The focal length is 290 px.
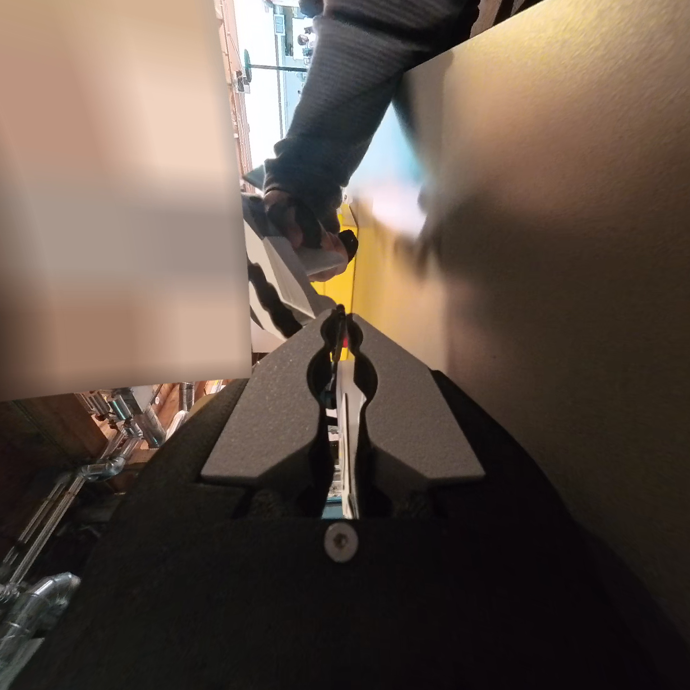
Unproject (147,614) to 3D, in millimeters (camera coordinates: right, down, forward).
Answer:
(-29, 39, 42)

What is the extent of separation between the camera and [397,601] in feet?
0.143

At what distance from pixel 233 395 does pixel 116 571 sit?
0.044 meters

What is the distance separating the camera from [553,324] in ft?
0.255

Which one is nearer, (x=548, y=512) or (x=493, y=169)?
(x=548, y=512)

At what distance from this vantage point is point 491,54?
107 millimetres

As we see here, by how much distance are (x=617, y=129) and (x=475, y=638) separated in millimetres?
98

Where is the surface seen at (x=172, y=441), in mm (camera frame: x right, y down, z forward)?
(-44, 25, 73)

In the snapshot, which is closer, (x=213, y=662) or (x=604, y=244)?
(x=213, y=662)

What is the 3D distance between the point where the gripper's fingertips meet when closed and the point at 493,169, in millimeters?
86

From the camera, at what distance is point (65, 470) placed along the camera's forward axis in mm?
2676

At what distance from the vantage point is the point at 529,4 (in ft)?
0.327

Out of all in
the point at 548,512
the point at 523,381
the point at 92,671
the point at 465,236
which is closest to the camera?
the point at 92,671

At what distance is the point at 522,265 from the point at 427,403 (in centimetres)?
5.2

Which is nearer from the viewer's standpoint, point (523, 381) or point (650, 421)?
point (650, 421)

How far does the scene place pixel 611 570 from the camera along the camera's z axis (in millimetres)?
62

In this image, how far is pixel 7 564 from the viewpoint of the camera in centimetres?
214.0

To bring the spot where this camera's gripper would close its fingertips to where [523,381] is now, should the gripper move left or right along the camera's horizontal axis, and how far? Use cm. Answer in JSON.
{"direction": "right", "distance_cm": 5.5}

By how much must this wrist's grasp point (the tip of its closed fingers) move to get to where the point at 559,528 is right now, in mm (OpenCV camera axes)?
(41, 51, -96)

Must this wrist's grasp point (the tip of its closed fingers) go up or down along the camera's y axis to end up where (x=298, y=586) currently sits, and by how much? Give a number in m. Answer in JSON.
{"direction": "down", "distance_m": 0.053}

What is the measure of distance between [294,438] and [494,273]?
0.290 ft

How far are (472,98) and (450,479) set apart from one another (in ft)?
0.484

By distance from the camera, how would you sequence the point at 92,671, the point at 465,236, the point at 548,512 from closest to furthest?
1. the point at 92,671
2. the point at 548,512
3. the point at 465,236

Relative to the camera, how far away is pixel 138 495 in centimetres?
6.0

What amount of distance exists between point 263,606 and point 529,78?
14.5 cm

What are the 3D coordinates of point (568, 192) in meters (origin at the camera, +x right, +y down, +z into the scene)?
(0.057, -0.039, 0.074)

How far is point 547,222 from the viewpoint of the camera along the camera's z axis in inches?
3.16
